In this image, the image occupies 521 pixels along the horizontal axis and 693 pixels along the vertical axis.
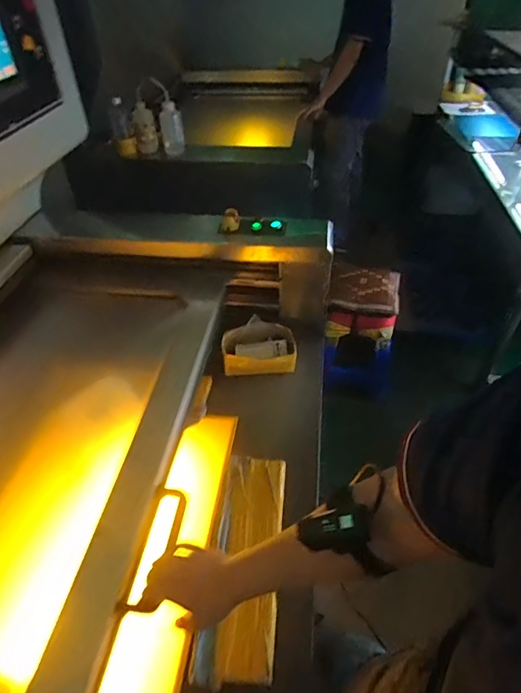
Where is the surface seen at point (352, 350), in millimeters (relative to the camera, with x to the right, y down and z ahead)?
(417, 20, 2004)

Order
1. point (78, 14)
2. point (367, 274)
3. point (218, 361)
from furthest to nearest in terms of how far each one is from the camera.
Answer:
point (367, 274) → point (78, 14) → point (218, 361)

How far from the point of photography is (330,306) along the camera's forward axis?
1830 mm

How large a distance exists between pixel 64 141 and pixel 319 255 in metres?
0.752

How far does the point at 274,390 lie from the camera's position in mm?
1221

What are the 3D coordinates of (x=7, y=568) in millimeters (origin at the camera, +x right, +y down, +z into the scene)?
(-488, 430, 850)

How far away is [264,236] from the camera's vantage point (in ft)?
3.792

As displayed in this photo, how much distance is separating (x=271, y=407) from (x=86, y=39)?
129.4 cm

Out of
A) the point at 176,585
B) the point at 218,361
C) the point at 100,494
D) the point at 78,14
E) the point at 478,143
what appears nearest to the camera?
the point at 176,585

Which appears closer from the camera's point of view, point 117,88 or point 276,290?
point 276,290

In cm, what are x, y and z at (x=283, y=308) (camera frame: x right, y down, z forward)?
(6.6, -11.1, 128.6)

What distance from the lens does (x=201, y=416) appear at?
3.724 feet

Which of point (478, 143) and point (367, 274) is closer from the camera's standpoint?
point (367, 274)

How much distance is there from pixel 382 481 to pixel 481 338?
5.861 feet

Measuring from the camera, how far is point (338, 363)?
80.59 inches

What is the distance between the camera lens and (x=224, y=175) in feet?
5.886

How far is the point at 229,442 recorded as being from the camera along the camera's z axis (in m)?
1.067

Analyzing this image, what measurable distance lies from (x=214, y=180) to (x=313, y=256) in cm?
87.0

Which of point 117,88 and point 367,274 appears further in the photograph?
point 367,274

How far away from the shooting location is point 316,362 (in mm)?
1396

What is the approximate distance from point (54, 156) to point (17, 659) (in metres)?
1.152

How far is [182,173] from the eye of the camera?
5.927 feet

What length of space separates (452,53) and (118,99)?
163.5cm
